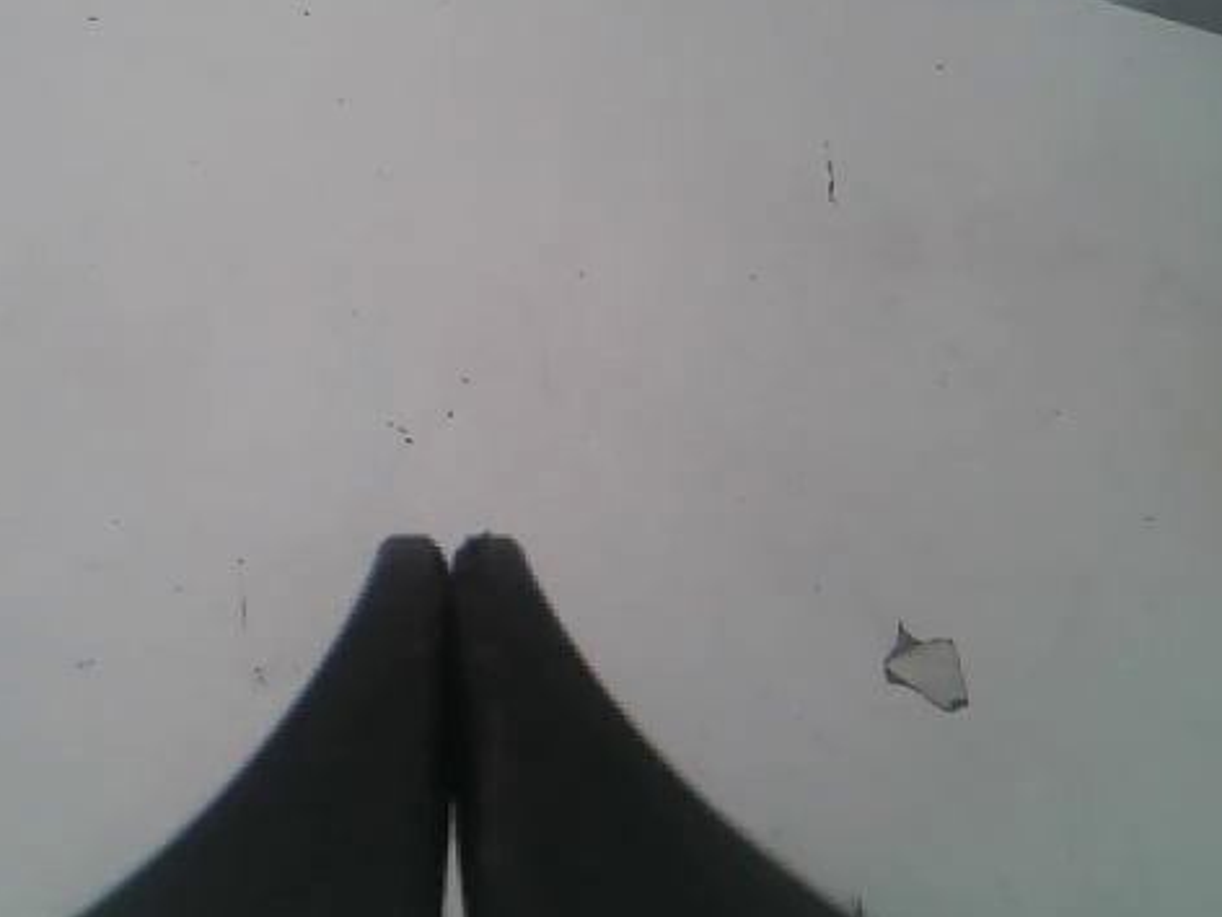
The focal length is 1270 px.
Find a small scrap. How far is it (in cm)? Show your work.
Location: (928, 669)
Endpoints: (891, 652), (965, 683)
Size in the image = sqrt((965 - 891)^2 + (683 - 652)^2) = 80 px
Physical size: about 1.8 cm
Distance = focal length * physical size / size in the image = 1270 * 1.8 / 80 = 28.6 cm
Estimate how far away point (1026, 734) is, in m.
0.294
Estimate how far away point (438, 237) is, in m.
0.382
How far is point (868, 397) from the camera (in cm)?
37.4
